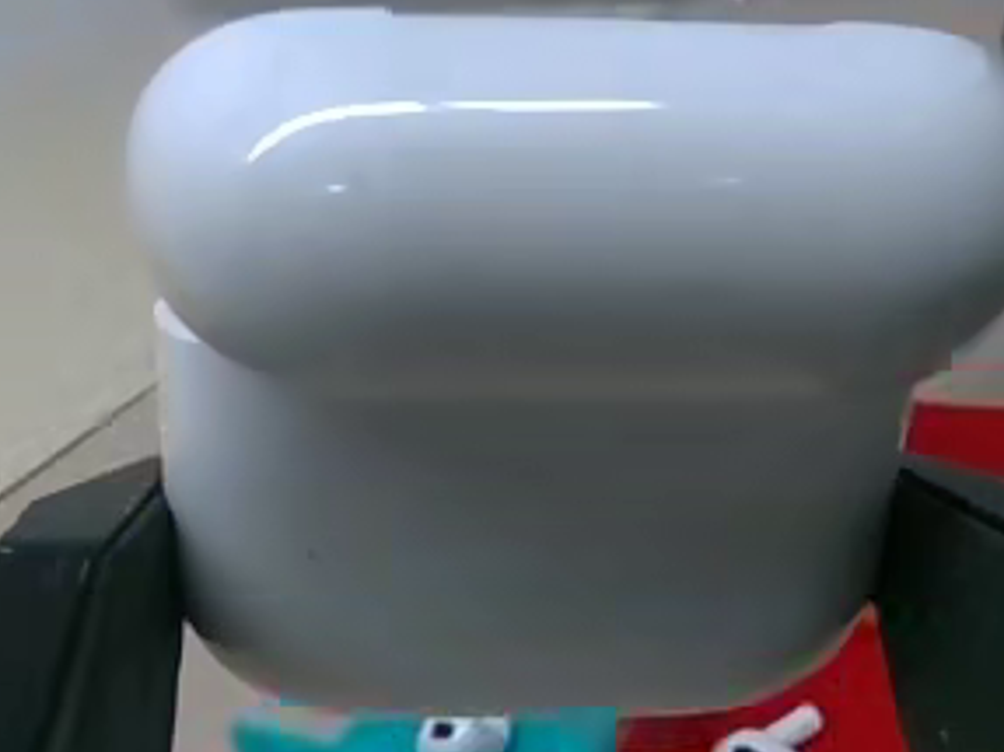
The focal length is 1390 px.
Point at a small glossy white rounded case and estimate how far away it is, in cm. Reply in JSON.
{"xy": [557, 313], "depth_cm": 7.4}
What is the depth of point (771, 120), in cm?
7.2
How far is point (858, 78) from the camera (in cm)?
7.4
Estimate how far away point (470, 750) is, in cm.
27.2
